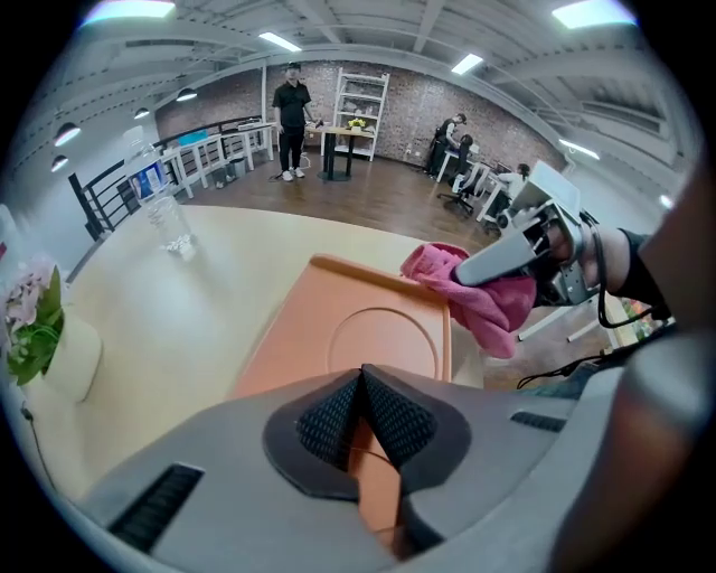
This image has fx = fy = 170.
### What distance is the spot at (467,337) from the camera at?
It's about 8 inches away.

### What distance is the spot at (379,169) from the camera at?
It's about 123 inches away.

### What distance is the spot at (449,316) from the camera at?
It's about 5 inches away.

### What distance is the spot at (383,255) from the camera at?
It's about 11 inches away.

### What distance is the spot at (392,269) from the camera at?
It's about 11 inches away.

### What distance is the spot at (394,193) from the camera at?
It's about 97 inches away.

